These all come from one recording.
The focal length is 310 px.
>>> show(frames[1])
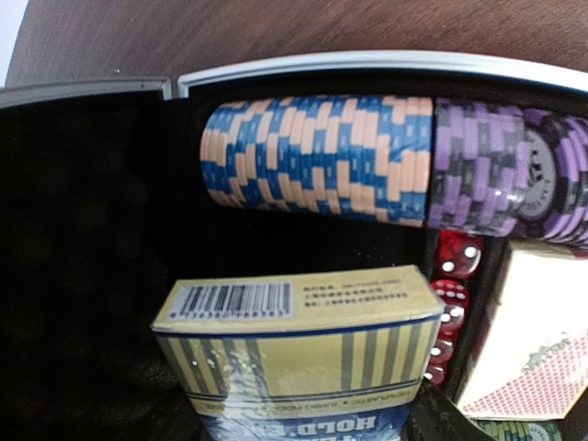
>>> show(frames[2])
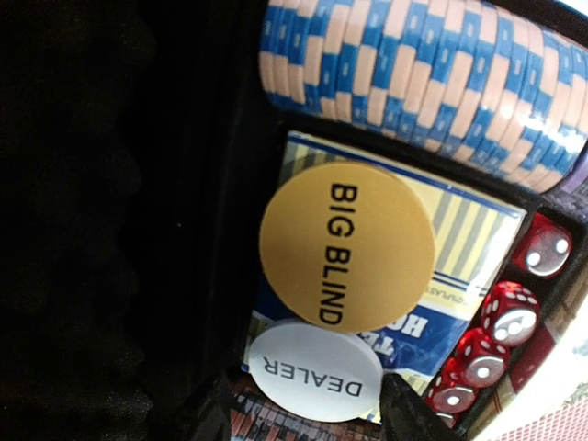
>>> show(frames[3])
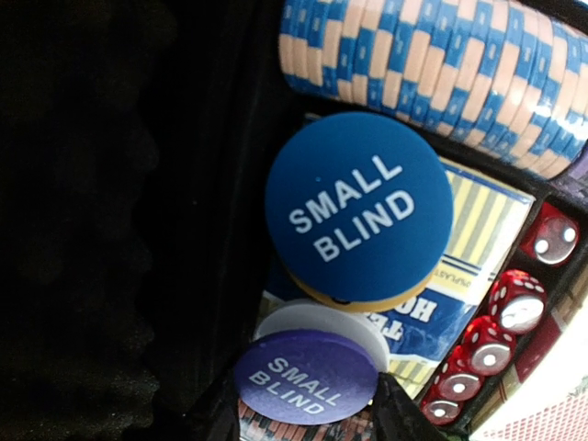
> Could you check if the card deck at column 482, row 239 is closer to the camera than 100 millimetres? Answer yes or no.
yes
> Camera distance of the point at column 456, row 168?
about 70 millimetres
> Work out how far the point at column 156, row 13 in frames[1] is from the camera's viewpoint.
about 127 millimetres
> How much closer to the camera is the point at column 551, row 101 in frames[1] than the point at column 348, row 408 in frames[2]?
32 millimetres
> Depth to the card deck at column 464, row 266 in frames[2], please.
about 73 millimetres
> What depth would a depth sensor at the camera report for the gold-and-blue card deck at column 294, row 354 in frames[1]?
about 62 millimetres
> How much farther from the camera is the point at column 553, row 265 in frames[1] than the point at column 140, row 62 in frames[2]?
21 millimetres
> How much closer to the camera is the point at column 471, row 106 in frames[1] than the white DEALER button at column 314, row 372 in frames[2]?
24 millimetres
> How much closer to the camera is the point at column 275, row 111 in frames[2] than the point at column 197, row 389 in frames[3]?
41 millimetres
